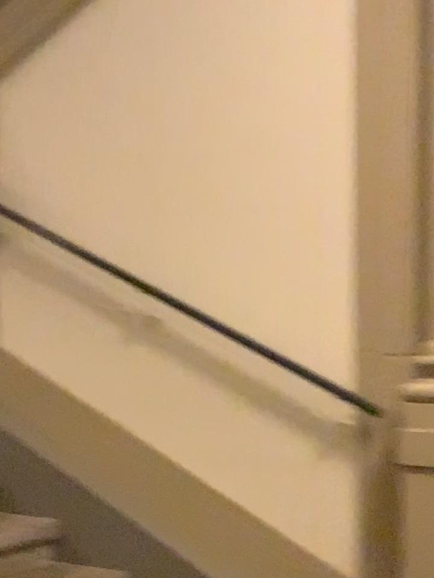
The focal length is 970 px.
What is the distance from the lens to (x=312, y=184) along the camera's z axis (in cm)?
311

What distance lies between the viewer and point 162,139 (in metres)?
3.45

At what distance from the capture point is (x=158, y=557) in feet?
10.6

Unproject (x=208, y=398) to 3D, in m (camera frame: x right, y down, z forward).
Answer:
(-0.03, 0.38, 3.30)

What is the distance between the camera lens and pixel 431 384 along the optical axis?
2.69 m

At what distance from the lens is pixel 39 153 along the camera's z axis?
150 inches

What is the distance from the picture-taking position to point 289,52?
3.18 metres

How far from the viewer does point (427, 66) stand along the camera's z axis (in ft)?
9.28

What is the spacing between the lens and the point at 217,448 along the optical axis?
129 inches

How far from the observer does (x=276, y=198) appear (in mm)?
3190

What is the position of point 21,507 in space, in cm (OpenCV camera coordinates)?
(-71, 79, 348)

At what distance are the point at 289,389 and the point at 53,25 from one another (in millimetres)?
1725

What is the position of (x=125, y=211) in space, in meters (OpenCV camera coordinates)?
(-0.33, -0.28, 3.53)
